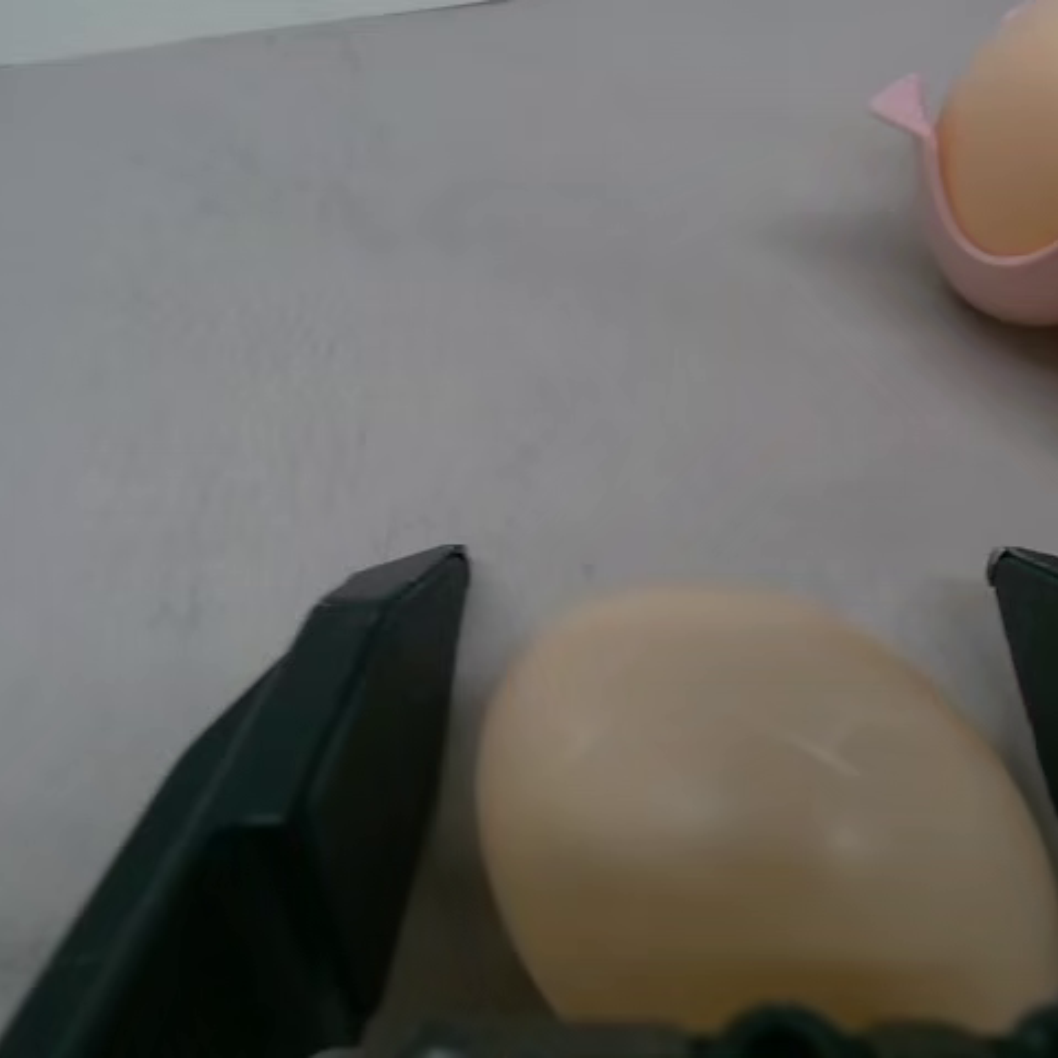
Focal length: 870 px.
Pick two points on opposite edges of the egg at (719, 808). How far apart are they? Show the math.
Physical size ≈ 4.7 cm
Endpoints: (477, 808), (1026, 808)
Size in pixels = 1026 - 477 = 549 px
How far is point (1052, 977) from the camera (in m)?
0.070
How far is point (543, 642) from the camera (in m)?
0.080
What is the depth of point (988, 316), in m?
0.138
